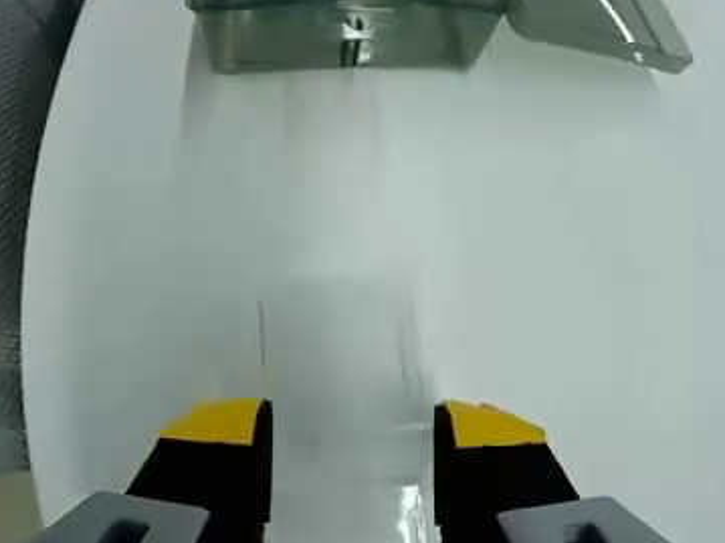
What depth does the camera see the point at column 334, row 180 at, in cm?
15.1

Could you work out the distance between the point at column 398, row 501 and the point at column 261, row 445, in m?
0.064

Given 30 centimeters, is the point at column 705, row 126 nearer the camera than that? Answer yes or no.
Yes.

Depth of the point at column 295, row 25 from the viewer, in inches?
5.0

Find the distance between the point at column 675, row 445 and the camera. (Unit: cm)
14.3

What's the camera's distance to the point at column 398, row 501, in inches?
5.1

